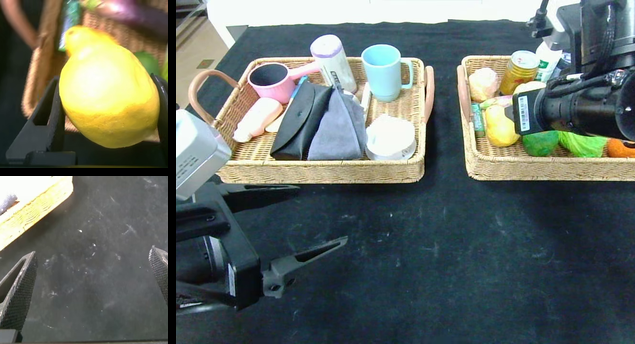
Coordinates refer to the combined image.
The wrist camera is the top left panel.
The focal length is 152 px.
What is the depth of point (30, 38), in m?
0.165
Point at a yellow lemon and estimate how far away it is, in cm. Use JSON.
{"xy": [108, 93], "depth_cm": 8.5}
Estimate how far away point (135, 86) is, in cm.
9.0
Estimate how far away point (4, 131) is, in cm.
22.2
